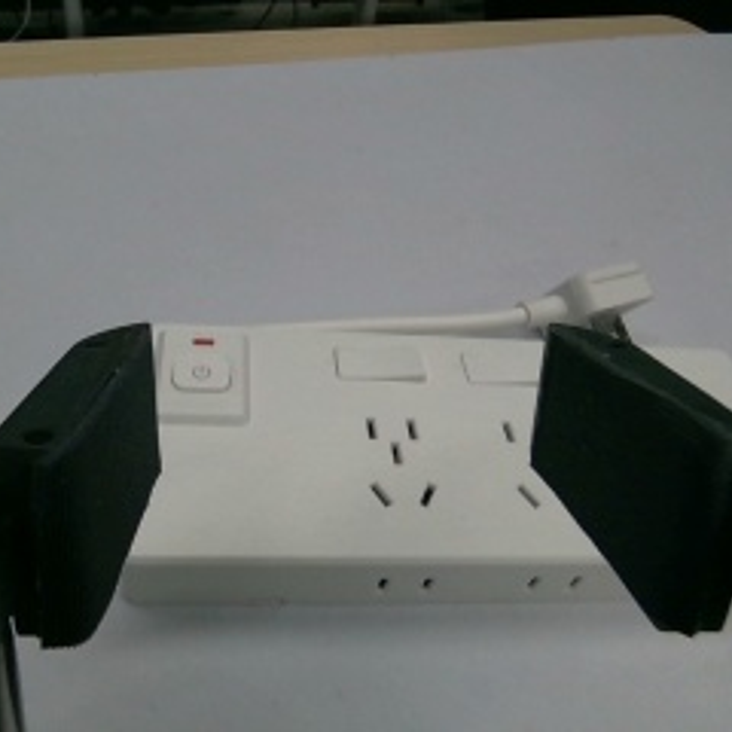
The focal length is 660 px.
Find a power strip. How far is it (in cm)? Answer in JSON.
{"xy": [352, 492], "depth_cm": 18.7}
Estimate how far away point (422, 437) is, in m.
0.203
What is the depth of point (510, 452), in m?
0.202
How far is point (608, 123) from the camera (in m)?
0.429
